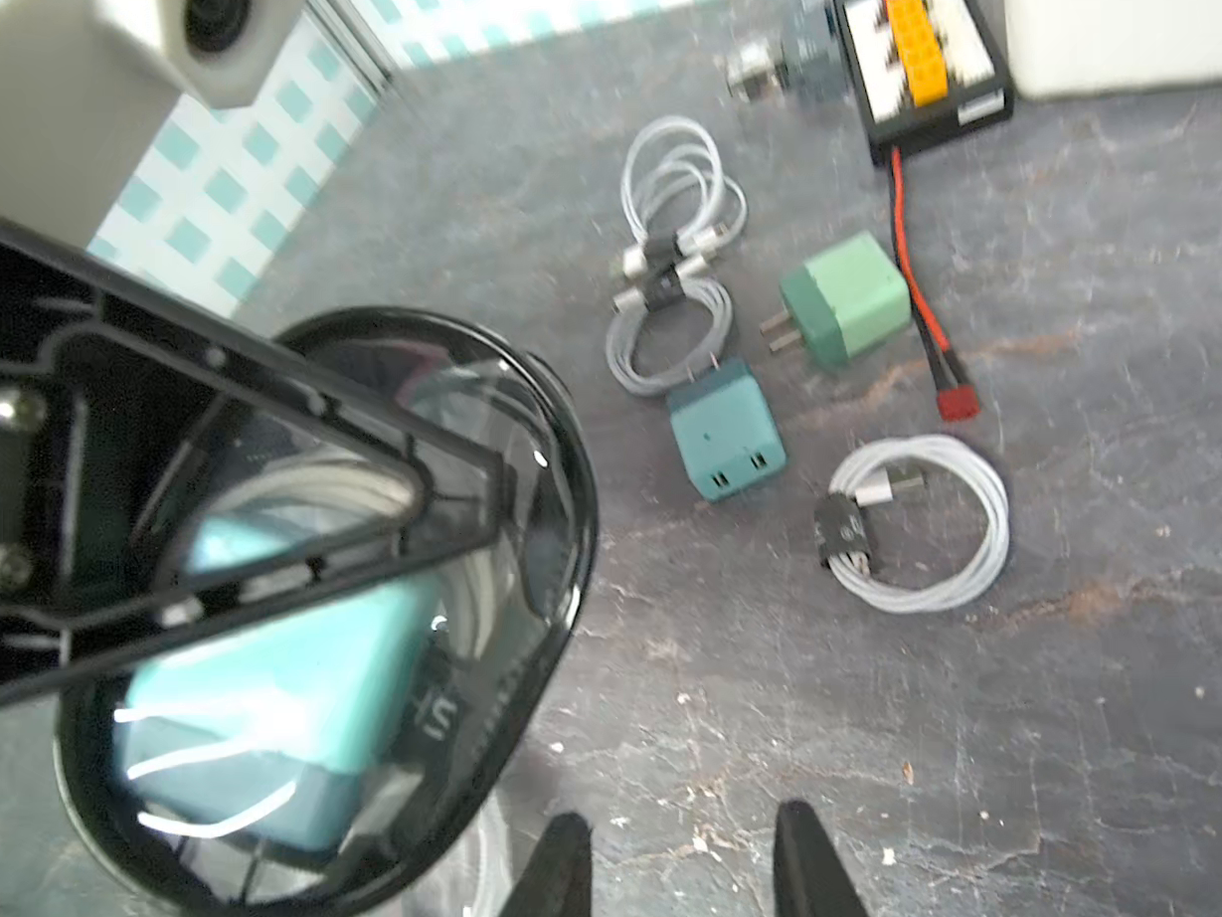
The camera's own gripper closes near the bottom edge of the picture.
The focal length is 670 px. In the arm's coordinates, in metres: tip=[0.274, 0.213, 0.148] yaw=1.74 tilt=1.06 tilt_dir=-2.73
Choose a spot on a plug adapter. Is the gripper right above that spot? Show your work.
Plug adapter: pixel (849, 300)
Going straight down, the gripper lands at: (862, 898)
Error right in the image ≈ 0.028 m
Error up in the image ≈ 0.206 m
Image right, in the arm's axes = (cos(yaw), sin(yaw)) = (cos(1.74), sin(1.74)) = (-0.168, 0.986)
Image up, in the arm's axes = (-sin(yaw), cos(yaw)) = (-0.986, -0.168)
Move = error right × image right + error up × image up = 0.028 × (-0.168, 0.986) + 0.206 × (-0.986, -0.168) = (-0.208, -0.007) m
New position = tip + move = (0.274, 0.213) + (-0.208, -0.007) = (0.066, 0.206) m
Distance to move = √((-0.208)² + (-0.007)²) = 0.208 m
Lined up (within 0.02 m)? 0.208 ≥ 0.02, so no
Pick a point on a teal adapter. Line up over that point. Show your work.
Teal adapter: pixel (723, 430)
Going straight down, the gripper lands at: (862, 898)
Error right in the image ≈ -0.032 m
Error up in the image ≈ 0.160 m
Image right, in the arm's axes = (cos(yaw), sin(yaw)) = (cos(1.74), sin(1.74)) = (-0.168, 0.986)
Image up, in the arm's axes = (-sin(yaw), cos(yaw)) = (-0.986, -0.168)
Move = error right × image right + error up × image up = -0.032 × (-0.168, 0.986) + 0.160 × (-0.986, -0.168) = (-0.152, -0.058) m
New position = tip + move = (0.274, 0.213) + (-0.152, -0.058) = (0.122, 0.155) m
Distance to move = √((-0.152)² + (-0.058)²) = 0.163 m
Lined up already (within 0.02 m)? 0.163 ≥ 0.02, so no
